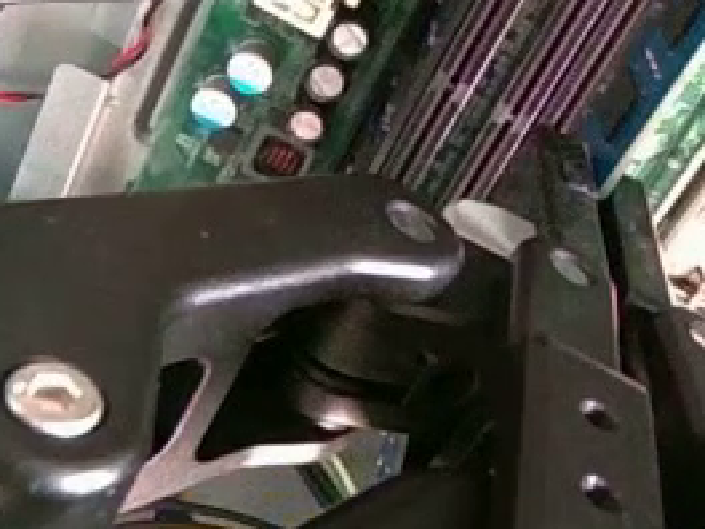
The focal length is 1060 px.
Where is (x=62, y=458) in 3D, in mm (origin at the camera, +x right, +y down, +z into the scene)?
(-19, 13, 72)

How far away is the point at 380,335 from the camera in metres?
0.11

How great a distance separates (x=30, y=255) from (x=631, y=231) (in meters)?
0.09

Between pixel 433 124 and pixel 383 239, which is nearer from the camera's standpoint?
pixel 383 239

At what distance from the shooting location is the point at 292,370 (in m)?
0.11

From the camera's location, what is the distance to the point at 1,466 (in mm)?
71

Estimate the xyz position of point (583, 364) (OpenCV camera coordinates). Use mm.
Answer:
(23, 10, 102)

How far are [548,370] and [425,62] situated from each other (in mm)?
93

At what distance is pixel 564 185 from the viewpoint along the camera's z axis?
0.15 metres

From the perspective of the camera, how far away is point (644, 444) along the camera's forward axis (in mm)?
94

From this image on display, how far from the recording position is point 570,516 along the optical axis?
0.08 metres

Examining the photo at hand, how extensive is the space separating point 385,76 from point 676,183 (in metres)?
0.06

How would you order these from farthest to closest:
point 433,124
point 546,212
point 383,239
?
1. point 433,124
2. point 546,212
3. point 383,239

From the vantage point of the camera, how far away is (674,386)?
11.4 cm

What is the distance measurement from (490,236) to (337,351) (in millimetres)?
31

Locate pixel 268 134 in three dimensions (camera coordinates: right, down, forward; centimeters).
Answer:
(-1.5, -2.3, 19.5)

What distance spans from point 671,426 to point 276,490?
0.530 ft

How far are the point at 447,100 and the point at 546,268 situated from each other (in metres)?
0.07

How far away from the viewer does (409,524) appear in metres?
0.08

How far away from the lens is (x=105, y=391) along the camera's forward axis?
0.08 metres

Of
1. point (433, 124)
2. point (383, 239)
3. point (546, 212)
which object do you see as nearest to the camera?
point (383, 239)
